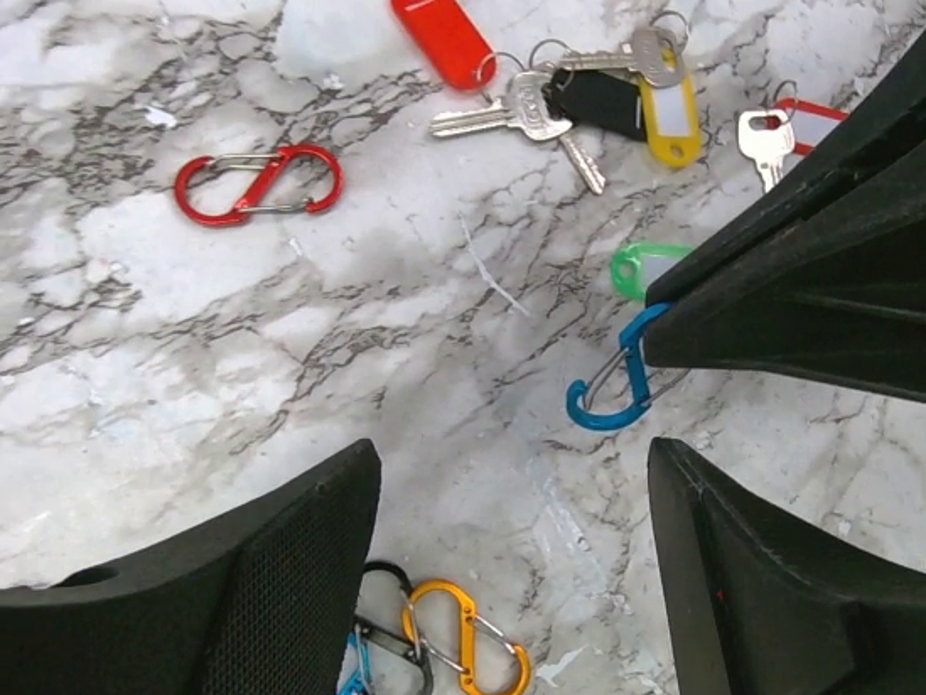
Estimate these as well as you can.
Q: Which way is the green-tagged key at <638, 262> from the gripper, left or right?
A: Right
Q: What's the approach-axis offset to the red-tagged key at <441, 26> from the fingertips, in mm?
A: 163 millimetres
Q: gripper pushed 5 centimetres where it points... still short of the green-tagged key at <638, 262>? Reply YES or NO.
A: YES
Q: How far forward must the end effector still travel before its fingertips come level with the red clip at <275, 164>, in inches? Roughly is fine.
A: 4 inches
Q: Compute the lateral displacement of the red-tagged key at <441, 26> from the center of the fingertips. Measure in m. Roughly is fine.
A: Left: 0.03 metres
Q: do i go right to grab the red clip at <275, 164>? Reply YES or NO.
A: NO
